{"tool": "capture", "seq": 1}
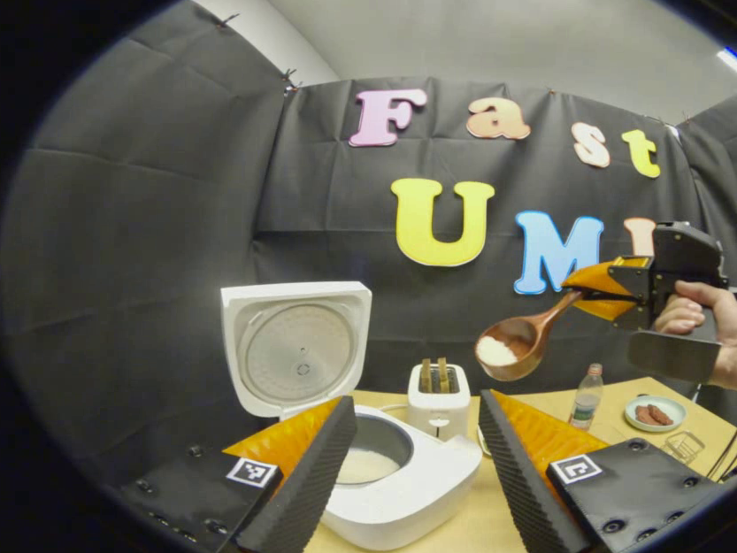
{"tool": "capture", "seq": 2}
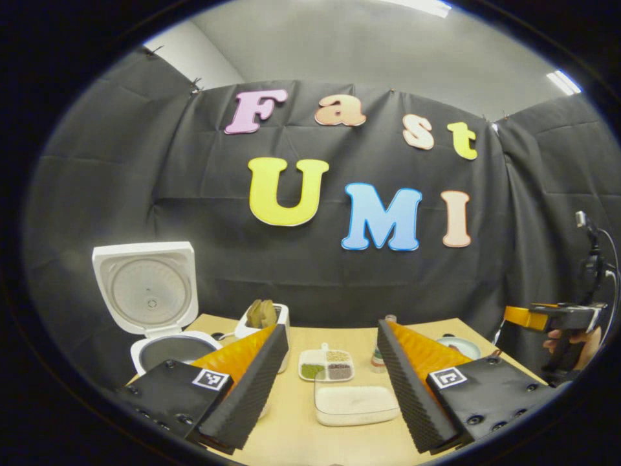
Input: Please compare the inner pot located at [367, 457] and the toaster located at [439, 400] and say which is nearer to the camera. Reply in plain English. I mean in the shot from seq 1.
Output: The inner pot, it seems.
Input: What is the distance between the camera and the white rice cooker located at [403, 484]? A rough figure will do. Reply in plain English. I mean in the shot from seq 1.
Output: About 26 cm.
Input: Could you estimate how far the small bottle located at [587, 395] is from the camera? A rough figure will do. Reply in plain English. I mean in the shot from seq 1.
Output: The small bottle located at [587, 395] sits about 45 cm away.
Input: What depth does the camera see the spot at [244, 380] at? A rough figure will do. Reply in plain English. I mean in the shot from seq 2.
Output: It's roughly 7 cm from the lens.
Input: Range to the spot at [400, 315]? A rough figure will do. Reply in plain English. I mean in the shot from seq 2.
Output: 88 cm.
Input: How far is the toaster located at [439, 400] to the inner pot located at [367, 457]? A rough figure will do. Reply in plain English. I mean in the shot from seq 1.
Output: Best guess: 21 cm.
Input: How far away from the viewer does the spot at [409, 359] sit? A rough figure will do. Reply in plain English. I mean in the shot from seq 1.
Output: The spot at [409, 359] sits about 95 cm away.
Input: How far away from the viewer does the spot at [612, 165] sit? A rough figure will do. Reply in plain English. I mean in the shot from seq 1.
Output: Approximately 75 cm.
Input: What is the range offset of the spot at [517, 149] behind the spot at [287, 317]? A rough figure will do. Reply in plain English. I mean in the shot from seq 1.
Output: The spot at [517, 149] is farther by 45 cm.
